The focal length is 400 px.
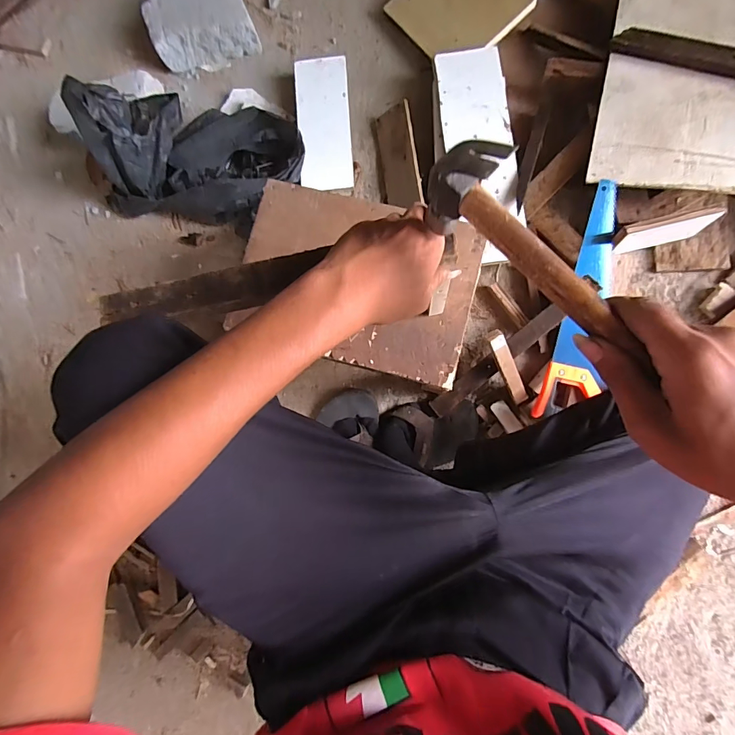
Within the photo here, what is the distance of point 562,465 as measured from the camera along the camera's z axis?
1.513ft

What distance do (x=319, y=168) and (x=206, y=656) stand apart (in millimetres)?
946

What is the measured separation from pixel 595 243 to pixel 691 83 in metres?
0.288

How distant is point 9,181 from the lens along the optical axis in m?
0.869

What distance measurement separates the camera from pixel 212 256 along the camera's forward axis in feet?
2.661

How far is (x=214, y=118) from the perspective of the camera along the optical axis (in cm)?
77.7

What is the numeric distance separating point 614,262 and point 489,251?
0.203 meters

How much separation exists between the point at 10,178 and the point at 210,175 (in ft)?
1.541

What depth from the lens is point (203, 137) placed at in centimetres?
74.9

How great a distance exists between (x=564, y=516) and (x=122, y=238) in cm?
92.1

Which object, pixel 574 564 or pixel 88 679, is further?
pixel 574 564

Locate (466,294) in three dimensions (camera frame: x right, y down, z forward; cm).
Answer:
(13.0, -9.5, 52.5)

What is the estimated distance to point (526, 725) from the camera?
27.1 centimetres

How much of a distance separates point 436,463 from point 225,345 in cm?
55.2

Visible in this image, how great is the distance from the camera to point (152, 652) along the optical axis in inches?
29.66

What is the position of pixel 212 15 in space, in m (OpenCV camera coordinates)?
(-0.304, -0.691, 0.787)

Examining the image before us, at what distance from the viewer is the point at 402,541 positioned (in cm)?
39.4

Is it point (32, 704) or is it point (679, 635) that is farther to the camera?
point (679, 635)

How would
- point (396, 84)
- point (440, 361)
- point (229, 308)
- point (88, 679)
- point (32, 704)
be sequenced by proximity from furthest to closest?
point (396, 84) > point (440, 361) > point (229, 308) > point (88, 679) > point (32, 704)

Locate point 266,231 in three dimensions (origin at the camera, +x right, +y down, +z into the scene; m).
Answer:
(-0.141, -0.190, 0.560)

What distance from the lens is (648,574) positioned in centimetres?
43.1

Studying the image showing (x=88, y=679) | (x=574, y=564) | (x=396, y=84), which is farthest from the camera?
(x=396, y=84)

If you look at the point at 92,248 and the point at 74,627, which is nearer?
the point at 74,627
